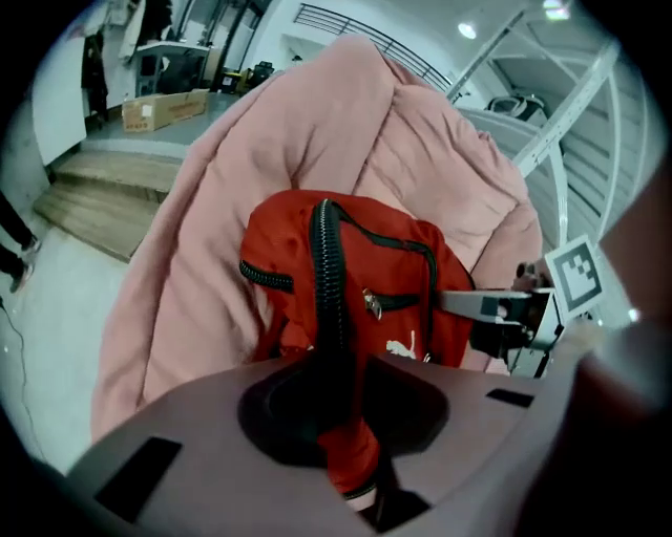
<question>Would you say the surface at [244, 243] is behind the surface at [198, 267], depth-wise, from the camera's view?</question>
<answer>Yes.</answer>
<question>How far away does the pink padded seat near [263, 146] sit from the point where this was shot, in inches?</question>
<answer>3.9in, roughly.</answer>
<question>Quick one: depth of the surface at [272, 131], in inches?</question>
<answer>3.9in.</answer>
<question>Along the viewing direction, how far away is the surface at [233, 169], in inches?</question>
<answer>I'd estimate 3.5in.</answer>
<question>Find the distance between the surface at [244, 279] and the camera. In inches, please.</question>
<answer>About 4.2in from the camera.</answer>
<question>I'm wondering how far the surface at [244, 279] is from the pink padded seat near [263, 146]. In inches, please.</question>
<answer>4.1in</answer>
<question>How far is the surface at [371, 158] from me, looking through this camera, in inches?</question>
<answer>Looks like 8.5in.</answer>
